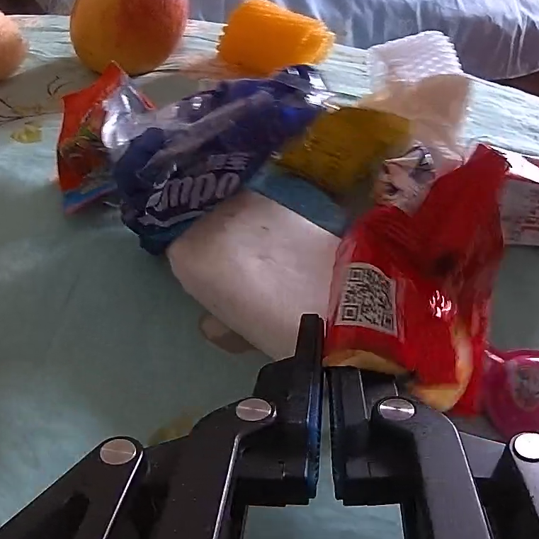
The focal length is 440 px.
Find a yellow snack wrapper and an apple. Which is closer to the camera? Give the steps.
Yellow snack wrapper: at (345, 143), depth ~ 21.4 cm
Apple: at (129, 18), depth ~ 25.5 cm
Comparison: 21.4 < 25.5
Closer to the camera: yellow snack wrapper
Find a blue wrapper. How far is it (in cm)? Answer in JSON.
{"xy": [184, 156], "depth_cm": 15.8}
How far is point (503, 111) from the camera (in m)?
0.383
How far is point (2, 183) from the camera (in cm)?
19.2
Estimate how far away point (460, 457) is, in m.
0.064
